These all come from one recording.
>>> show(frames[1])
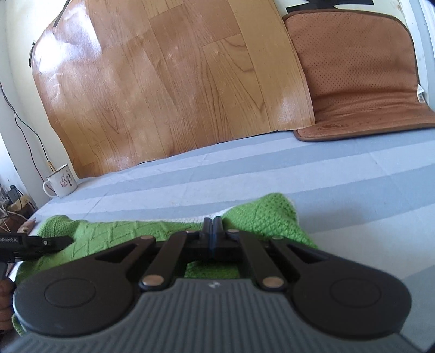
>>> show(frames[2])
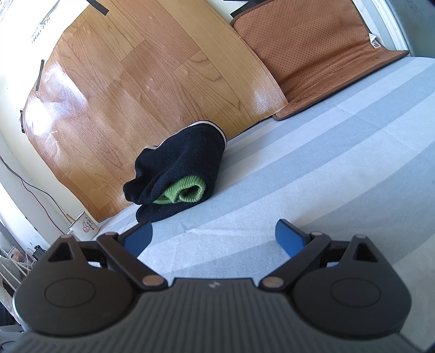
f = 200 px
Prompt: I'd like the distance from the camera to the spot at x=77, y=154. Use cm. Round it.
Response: 54

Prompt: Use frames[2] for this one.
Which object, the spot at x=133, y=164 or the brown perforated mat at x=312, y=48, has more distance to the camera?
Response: spot at x=133, y=164

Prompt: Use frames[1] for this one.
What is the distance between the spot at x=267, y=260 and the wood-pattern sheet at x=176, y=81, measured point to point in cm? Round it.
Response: 42

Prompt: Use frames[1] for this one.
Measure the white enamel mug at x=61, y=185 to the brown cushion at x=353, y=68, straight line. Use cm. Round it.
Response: 80

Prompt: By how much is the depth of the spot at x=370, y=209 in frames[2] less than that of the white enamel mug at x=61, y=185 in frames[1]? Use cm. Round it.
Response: 39

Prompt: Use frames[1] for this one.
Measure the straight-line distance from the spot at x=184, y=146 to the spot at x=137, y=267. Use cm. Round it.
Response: 42

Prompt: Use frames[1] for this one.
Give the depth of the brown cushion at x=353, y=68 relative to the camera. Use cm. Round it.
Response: 29

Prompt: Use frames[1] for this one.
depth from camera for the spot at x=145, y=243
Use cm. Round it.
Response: 8

